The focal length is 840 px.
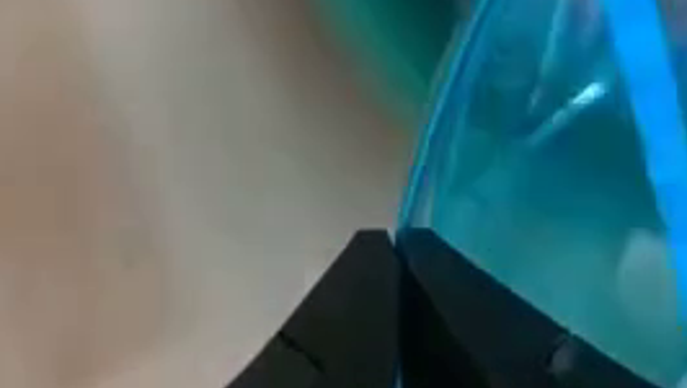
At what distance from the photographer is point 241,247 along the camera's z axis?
0.25 m

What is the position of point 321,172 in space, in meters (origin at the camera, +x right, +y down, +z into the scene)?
(-0.007, -0.007, 0.262)

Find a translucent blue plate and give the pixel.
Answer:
(680, 91)

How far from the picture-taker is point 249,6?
0.811ft

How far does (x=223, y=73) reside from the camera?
0.25 m

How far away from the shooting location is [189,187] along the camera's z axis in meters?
0.25

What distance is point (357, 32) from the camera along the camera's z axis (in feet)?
0.70

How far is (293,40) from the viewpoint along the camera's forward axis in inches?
9.99

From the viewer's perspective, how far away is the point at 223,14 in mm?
244

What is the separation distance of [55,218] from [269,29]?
3.27 inches

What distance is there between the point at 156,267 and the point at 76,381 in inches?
1.50

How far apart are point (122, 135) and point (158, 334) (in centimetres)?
5.9

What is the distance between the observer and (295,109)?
257 mm

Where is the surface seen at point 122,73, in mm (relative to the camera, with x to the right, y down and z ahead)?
(-63, -34, 234)

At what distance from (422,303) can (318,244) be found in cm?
17.9
